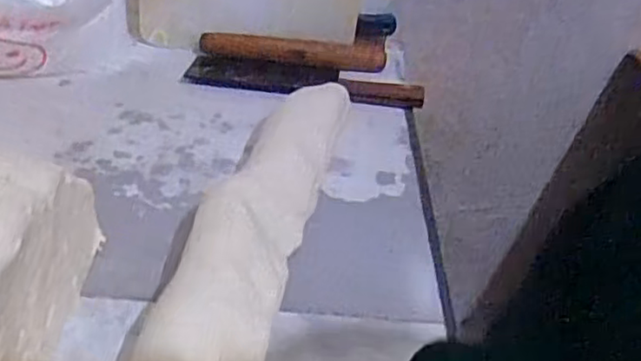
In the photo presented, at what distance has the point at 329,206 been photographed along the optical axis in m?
0.646

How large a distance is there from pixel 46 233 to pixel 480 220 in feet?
2.573

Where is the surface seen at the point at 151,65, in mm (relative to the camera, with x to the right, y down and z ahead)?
(-216, -147, 855)

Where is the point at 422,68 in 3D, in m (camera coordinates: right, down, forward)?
(0.156, -0.171, 1.021)

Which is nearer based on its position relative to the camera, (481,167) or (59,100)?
(59,100)

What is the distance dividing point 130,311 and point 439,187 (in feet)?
2.185

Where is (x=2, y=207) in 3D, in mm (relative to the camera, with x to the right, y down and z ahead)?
(-199, 17, 418)

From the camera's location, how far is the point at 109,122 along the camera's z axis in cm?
73.4

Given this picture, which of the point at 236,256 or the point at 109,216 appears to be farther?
the point at 109,216

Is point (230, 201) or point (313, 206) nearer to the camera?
point (230, 201)

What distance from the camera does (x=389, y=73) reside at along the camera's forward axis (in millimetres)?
892

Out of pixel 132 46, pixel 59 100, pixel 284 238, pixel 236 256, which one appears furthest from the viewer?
pixel 132 46

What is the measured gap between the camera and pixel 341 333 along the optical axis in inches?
20.18

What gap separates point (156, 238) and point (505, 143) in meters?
0.665

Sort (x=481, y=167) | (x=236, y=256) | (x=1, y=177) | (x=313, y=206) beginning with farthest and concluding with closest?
(x=481, y=167) → (x=313, y=206) → (x=236, y=256) → (x=1, y=177)

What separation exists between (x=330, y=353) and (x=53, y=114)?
1.410ft

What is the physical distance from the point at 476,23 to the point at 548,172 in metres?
0.275

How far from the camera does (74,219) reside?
50.7 centimetres

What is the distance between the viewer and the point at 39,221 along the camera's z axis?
44.7 cm

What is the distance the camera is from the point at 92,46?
796 millimetres

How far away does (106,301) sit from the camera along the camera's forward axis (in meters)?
0.518

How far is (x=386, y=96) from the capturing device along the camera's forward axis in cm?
81.6

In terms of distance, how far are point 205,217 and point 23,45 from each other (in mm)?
375
